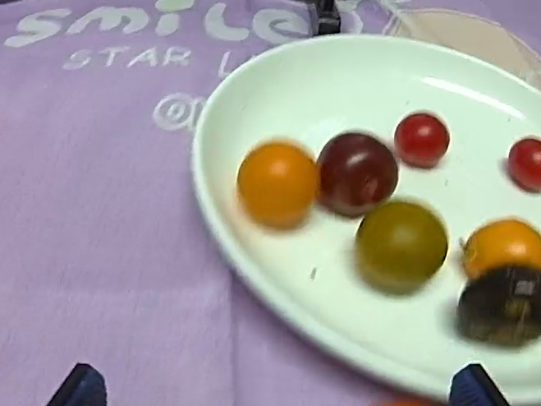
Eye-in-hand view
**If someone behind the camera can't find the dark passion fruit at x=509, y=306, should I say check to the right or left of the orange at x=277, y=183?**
right

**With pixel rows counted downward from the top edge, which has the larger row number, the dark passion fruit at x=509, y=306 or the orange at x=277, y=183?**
the dark passion fruit

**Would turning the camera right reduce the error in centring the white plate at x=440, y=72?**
yes

